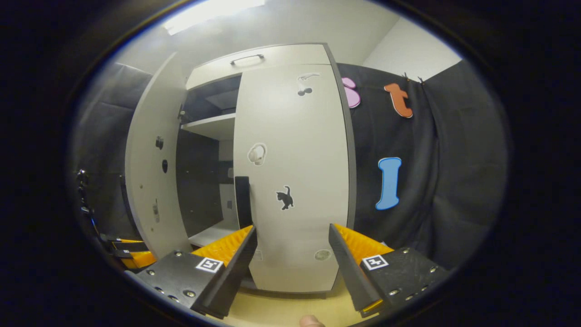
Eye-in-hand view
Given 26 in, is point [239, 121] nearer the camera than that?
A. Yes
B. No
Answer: A
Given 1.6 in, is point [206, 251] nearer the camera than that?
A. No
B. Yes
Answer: A
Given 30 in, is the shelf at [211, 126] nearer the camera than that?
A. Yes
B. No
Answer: A
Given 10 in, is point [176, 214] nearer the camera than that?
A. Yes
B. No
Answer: B
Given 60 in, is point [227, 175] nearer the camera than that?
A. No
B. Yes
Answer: B
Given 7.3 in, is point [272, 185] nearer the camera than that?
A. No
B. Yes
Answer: A
